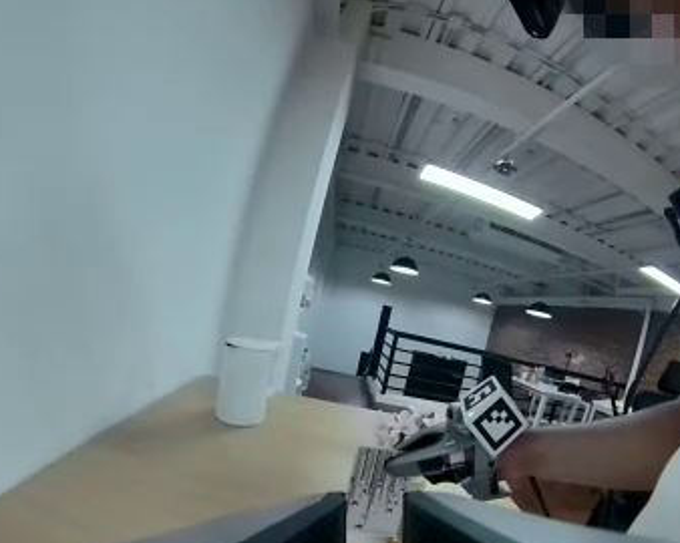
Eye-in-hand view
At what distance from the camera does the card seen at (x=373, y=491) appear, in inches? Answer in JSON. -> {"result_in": 13.5}
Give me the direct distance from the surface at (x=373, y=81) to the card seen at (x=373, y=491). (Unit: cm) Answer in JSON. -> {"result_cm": 233.9}
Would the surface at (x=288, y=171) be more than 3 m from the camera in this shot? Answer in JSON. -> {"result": false}
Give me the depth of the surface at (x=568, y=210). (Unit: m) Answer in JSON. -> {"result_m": 3.158}
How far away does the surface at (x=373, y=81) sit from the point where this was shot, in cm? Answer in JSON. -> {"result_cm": 201.5}
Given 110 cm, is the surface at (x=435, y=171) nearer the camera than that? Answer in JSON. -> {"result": false}
